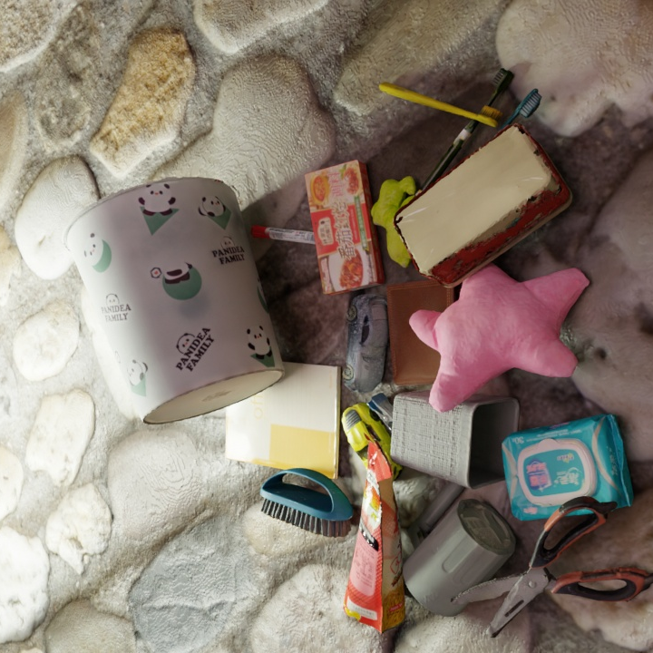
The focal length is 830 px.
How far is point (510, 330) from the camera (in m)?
0.828
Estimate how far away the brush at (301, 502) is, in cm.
105.5
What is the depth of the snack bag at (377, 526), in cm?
95.0
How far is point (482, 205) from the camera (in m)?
0.801
